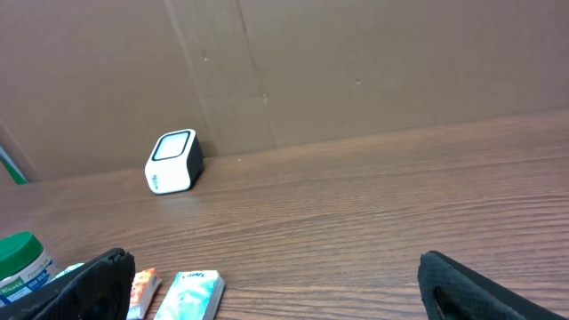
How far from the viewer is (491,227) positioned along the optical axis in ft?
1.040

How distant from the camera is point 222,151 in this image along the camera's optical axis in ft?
2.276

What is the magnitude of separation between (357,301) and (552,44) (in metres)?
0.534

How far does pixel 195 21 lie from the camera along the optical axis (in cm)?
56.2

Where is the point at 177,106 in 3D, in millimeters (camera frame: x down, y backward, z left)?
(-120, -658, 239)

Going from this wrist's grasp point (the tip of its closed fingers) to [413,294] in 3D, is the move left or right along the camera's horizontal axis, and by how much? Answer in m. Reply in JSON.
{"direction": "right", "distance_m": 0.124}

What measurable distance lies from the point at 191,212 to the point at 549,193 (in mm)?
498

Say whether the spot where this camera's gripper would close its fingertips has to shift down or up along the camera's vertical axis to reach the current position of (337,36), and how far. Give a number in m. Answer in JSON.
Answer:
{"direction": "up", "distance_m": 0.258}

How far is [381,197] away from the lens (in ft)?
1.339

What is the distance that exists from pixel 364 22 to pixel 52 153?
0.888 m

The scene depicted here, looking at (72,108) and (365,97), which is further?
(72,108)

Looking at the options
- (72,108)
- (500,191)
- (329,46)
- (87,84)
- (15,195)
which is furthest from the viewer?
(15,195)

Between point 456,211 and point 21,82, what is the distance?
974 millimetres

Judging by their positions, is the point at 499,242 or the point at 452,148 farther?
the point at 452,148

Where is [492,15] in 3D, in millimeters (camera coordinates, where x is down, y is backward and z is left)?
(-235, -468, -346)

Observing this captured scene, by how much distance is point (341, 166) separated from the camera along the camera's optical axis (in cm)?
51.2

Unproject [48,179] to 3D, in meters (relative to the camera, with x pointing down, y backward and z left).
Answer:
(0.062, -0.869, 0.711)

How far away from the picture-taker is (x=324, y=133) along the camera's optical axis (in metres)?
0.622

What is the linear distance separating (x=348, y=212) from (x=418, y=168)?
14.8 centimetres

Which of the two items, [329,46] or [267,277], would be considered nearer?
[267,277]

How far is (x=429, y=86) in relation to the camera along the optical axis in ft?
1.763

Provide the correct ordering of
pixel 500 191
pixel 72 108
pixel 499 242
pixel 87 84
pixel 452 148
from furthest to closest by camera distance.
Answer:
pixel 72 108 > pixel 87 84 > pixel 452 148 > pixel 500 191 > pixel 499 242

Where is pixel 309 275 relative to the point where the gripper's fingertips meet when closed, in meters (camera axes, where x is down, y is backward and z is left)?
(0.093, -0.221, -0.031)

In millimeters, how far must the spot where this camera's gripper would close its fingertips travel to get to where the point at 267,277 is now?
253

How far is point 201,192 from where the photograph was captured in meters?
0.547

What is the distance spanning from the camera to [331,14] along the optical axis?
0.512m

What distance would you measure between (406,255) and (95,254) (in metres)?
0.447
